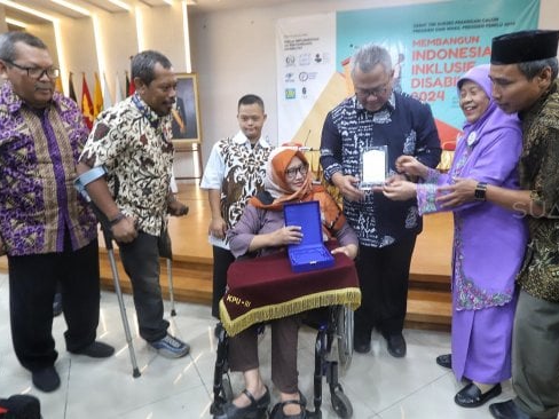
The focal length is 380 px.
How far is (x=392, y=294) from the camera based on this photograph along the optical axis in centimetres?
201

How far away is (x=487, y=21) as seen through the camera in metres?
4.36

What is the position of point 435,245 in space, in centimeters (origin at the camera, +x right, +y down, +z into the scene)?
(132, 30, 310)

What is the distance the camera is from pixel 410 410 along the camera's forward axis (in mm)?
1685

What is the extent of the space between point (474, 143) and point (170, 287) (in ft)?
6.76

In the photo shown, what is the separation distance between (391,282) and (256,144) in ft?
3.38

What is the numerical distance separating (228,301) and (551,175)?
47.2 inches

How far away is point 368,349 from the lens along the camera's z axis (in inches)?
82.6

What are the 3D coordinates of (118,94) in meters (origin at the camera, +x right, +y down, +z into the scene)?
(-2.43, -1.75, 5.84)

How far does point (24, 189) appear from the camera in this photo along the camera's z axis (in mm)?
1710

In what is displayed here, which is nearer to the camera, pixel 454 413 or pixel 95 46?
pixel 454 413

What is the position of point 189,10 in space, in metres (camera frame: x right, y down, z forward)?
(-1.31, -2.92, 5.60)

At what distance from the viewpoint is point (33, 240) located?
1760 millimetres

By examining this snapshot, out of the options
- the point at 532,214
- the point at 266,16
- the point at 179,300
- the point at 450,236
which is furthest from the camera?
the point at 266,16

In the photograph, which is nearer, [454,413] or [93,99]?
[454,413]

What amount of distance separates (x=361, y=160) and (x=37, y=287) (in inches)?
65.0

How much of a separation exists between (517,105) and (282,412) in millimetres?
1474

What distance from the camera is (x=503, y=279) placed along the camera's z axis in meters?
1.48

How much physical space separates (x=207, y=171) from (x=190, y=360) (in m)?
1.06

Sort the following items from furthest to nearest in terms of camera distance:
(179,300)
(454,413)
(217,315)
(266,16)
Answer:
(266,16)
(179,300)
(217,315)
(454,413)

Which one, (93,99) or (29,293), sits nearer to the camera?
(29,293)

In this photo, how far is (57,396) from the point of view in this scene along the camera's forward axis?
1.90 meters

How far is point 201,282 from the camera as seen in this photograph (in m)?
2.85
